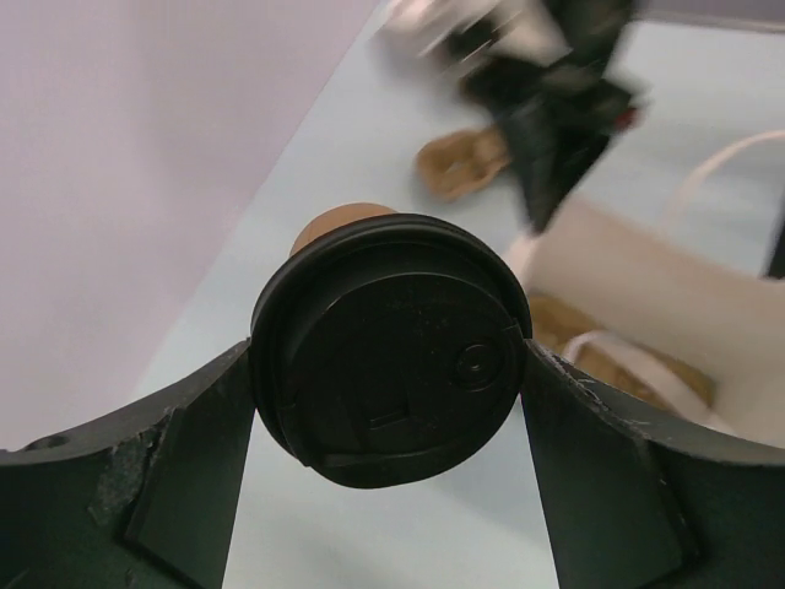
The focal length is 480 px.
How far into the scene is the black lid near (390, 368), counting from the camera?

Depth: 12.6 centimeters.

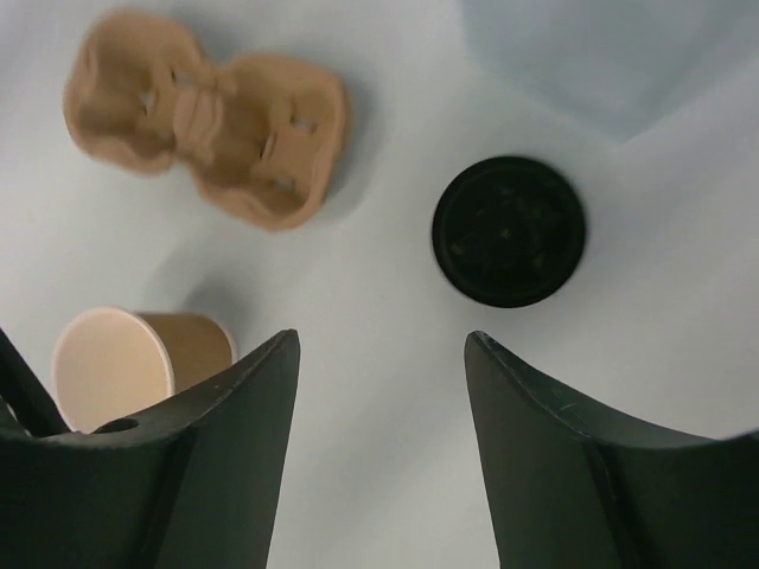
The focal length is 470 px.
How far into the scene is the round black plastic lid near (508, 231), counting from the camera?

Depth: 28.6 centimeters.

